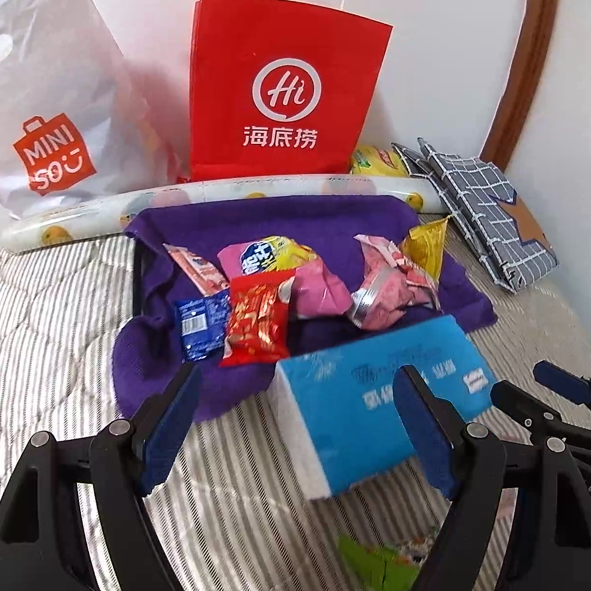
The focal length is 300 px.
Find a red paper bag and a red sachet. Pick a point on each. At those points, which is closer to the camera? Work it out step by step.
Red paper bag: at (283, 77), depth ≈ 28.8 cm
Red sachet: at (256, 334), depth ≈ 19.3 cm
Comparison: 19.3 < 28.8
Closer to the camera: red sachet
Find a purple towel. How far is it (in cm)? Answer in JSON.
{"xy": [323, 222], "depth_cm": 37.2}
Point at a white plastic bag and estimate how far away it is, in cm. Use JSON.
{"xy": [79, 105], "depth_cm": 19.5}
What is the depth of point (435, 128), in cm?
53.5
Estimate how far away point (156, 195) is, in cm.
29.3
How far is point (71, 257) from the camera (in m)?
0.272
